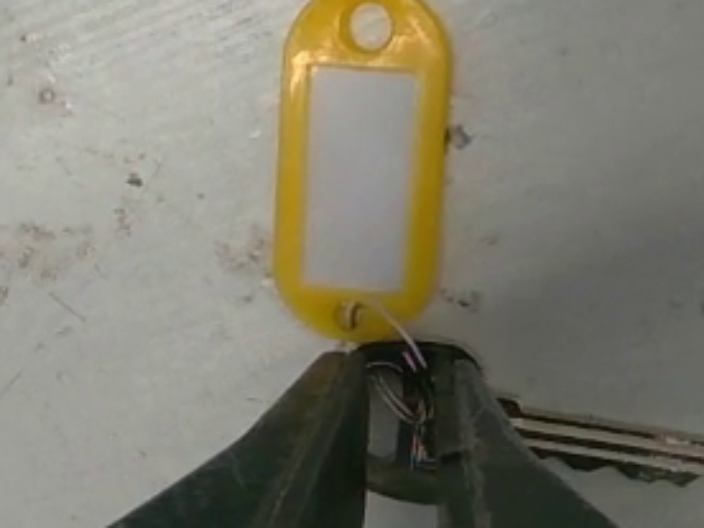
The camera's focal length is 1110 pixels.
Question: From this vantage point, how far off is pixel <610, 223> (inches)?
Answer: Close to 6 in.

Question: Compute the depth of pixel <549, 315> in camera coordinates. I need it in inches.
Answer: 6 in, roughly.

Question: Guess how far pixel <590, 289> is from the lens. I need it in inches.
Answer: Depth: 6 in.

